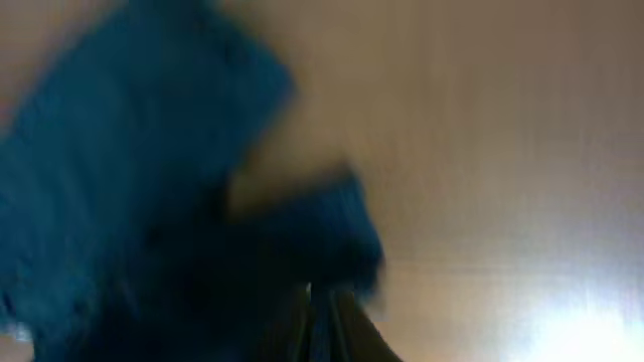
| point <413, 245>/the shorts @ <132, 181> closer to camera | point <413, 245> |
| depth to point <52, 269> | 39.8 cm |
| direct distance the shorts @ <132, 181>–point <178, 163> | 6.4 cm |
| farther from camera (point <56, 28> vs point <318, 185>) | point <56, 28> |
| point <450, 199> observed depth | 27.0 cm |
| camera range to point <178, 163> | 34.9 cm |
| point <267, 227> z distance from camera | 32.0 cm |
